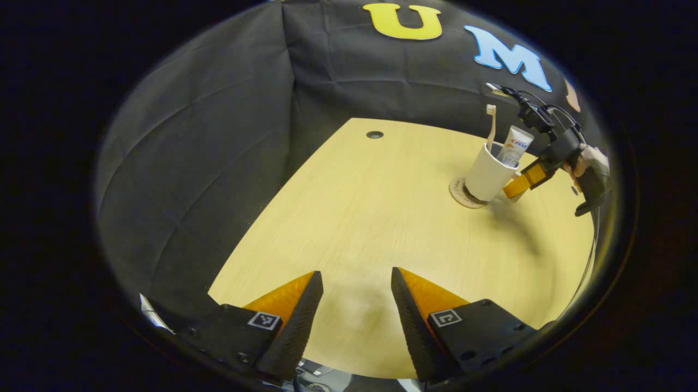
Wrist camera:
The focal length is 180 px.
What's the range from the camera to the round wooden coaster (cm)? approx. 33.1 centimeters
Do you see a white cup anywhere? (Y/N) Y
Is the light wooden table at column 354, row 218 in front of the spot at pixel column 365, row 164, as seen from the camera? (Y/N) Y
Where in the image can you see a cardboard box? I don't see the cardboard box anywhere in the frame.
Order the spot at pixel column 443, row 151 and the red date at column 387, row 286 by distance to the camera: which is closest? No red date in view, so I can't say.
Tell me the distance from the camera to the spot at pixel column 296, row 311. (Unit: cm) approx. 7.8 centimeters
